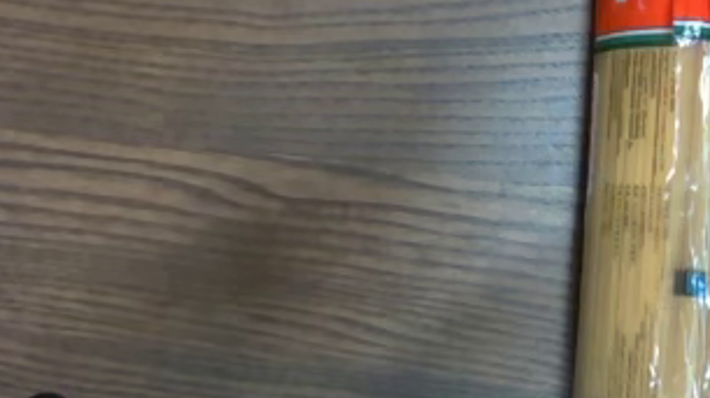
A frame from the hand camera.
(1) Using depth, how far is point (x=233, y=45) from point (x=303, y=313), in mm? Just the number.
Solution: 100
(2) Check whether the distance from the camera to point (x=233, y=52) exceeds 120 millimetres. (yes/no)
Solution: Yes
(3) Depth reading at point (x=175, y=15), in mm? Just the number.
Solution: 285
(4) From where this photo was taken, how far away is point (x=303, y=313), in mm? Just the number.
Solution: 281
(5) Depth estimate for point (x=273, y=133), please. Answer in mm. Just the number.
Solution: 281
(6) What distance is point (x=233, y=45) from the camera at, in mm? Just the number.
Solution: 282
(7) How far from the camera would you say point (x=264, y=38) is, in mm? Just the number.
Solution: 280
